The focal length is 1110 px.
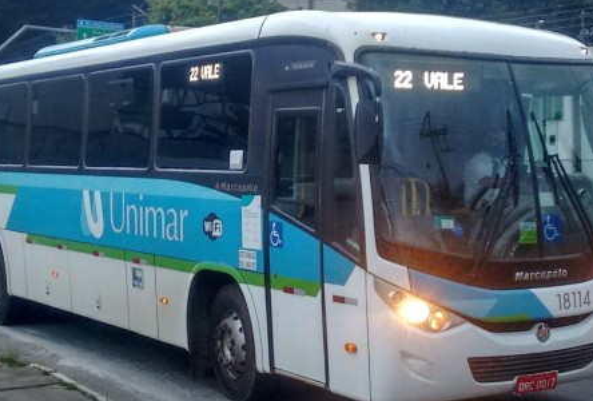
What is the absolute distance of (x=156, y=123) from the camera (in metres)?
11.3

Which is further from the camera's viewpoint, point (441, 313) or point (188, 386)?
point (188, 386)

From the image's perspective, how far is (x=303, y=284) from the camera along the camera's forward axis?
8943 mm

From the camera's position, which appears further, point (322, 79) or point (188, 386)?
point (188, 386)

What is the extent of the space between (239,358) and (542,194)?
3.18 m

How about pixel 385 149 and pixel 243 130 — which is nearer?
pixel 385 149

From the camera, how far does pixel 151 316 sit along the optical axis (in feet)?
37.3

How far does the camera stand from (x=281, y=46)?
31.1ft

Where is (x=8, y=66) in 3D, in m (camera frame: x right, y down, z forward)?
(-3.94, -1.84, 15.22)

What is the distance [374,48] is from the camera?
28.2 ft

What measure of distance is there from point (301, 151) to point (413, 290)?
1715 mm

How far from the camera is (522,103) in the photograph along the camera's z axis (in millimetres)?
8845

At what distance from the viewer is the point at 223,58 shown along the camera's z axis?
10.3 meters

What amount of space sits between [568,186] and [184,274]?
3812mm

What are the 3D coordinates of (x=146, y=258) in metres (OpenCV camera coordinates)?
(-1.55, 0.60, 11.41)

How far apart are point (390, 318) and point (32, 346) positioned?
661cm

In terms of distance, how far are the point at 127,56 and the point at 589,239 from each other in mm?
5562

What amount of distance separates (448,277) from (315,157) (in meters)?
1.50

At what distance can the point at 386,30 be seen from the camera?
342 inches

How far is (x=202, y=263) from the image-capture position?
1035 centimetres

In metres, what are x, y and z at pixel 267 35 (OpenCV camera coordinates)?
(-0.25, -1.43, 9.66)
